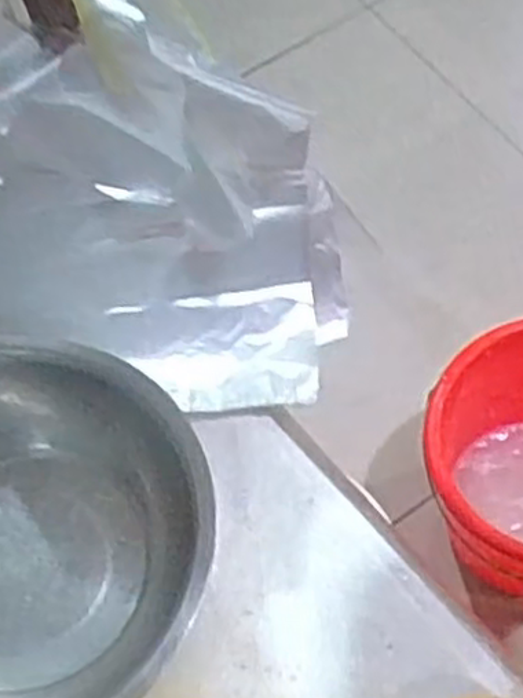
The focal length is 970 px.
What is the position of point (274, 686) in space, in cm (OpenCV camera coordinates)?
(0.9, 24.8, 69.6)

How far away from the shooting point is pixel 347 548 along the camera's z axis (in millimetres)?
749

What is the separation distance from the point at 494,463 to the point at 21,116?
80.8 cm

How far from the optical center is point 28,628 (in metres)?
0.739

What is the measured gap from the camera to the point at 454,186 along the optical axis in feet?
5.051

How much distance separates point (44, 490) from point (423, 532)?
58.7 cm

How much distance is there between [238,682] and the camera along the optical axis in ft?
2.298

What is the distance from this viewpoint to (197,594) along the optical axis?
665mm

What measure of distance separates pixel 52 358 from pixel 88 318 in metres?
0.047

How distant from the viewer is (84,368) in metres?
0.762

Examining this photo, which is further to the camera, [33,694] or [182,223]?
[182,223]

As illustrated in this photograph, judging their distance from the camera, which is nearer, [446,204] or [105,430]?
[105,430]

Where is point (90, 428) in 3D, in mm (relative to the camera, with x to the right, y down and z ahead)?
(-133, 63, 770)

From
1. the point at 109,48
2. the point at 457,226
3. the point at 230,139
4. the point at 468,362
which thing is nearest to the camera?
the point at 109,48

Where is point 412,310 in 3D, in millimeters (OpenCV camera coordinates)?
(224, -57, 1446)

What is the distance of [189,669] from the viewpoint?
711 mm

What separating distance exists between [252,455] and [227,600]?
121 millimetres

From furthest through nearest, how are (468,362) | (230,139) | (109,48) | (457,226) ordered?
(457,226)
(468,362)
(230,139)
(109,48)

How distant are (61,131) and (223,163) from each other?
0.126 metres

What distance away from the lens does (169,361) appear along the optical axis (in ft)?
2.615

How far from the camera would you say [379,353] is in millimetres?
1439

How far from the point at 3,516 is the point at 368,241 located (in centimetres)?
81.2

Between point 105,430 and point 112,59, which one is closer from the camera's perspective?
point 112,59
